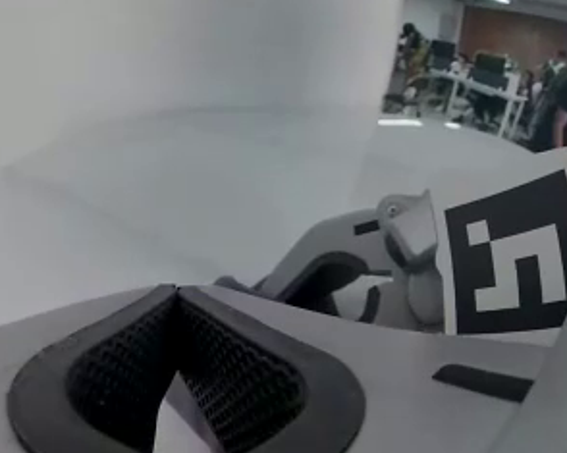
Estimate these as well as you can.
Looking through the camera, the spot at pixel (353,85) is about 0.727 metres away.
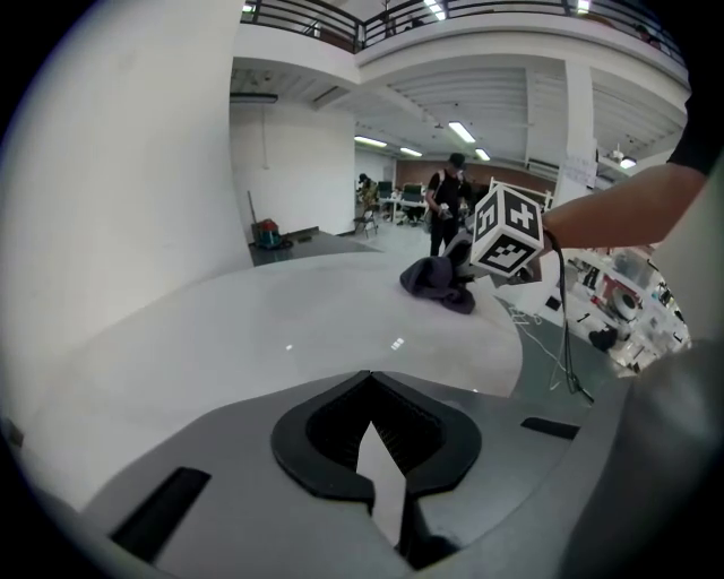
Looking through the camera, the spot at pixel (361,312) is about 0.250 metres away.
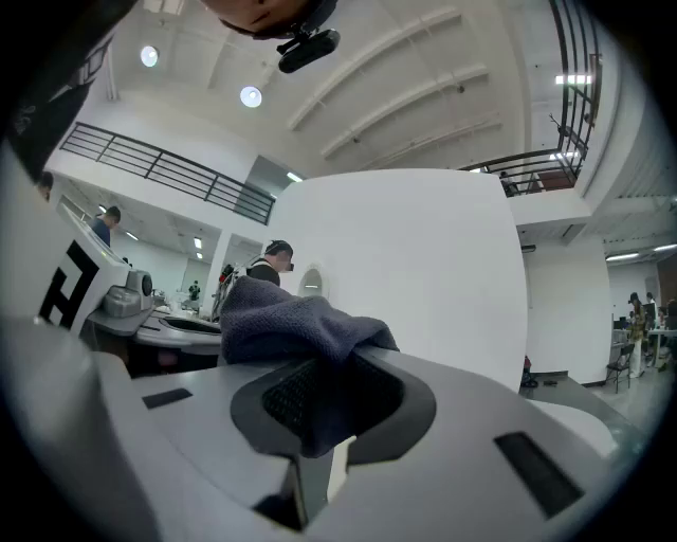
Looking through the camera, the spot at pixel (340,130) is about 3.898 metres away.
